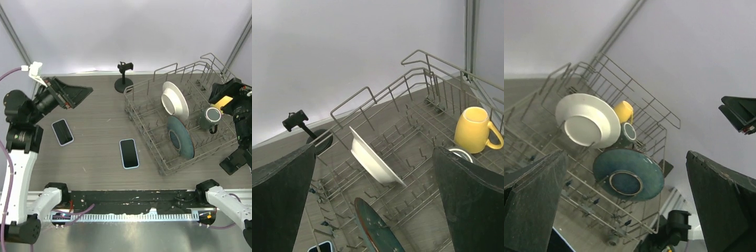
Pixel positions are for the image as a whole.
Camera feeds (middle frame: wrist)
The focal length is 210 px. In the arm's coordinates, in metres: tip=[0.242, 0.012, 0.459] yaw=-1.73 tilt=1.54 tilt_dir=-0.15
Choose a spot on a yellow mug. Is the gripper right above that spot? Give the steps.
Yellow mug: pixel (474, 131)
Where the gripper would land: (437, 243)
Gap right in the picture ≈ 0.134 m
Gap up in the picture ≈ 0.210 m
Picture right, in the arm's axes = (cos(yaw), sin(yaw)) = (cos(-1.73), sin(-1.73)) = (-0.159, -0.987)
Picture up, in the arm's axes = (-sin(yaw), cos(yaw)) = (0.987, -0.159)
Move = gap right × picture right + gap up × picture up = 0.134 × (-0.159, -0.987) + 0.210 × (0.987, -0.159) = (0.186, -0.166) m
New position = tip + move = (0.242, 0.012) + (0.186, -0.166) = (0.428, -0.154) m
Distance to move = √(0.186² + (-0.166)²) = 0.249 m
Lined up (within 0.02 m)? 0.249 ≥ 0.02, so no
